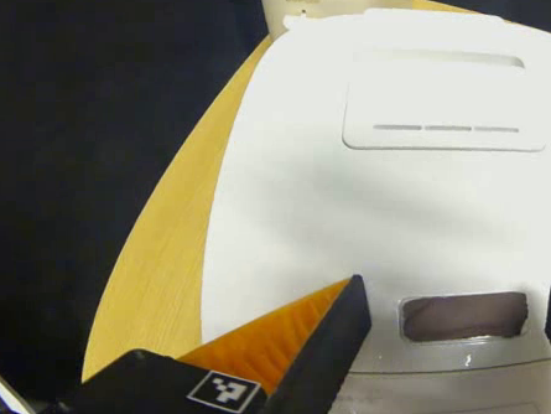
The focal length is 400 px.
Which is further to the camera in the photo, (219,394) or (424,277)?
(424,277)

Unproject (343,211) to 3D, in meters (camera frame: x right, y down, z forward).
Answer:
(0.030, 0.002, 0.174)

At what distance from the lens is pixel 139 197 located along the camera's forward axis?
787 millimetres

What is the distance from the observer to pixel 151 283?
0.36 meters

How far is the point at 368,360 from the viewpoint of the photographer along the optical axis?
0.488ft

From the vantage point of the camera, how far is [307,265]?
16.9 cm

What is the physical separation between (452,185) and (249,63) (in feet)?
1.21

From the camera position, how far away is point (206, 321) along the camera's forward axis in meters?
0.17

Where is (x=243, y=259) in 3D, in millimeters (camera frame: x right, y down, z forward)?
(-16, 26, 178)

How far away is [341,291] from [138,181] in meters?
0.70

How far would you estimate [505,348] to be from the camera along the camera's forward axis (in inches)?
5.19

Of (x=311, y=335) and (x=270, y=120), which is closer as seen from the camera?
(x=311, y=335)

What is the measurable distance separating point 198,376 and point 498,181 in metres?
0.15

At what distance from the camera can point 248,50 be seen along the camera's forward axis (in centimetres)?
76.7

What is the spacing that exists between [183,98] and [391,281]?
67.7 centimetres

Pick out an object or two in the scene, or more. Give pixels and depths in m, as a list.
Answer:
- dark button panel [467, 317]: 0.141 m
- rice cooker [435, 181]: 0.167 m

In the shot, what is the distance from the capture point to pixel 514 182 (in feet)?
0.51

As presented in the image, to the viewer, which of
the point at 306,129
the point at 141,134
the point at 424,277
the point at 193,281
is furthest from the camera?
the point at 141,134
